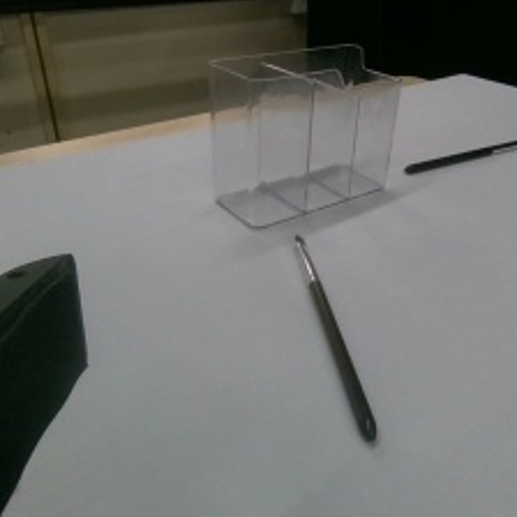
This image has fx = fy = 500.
width (the organizer):
0.132 metres
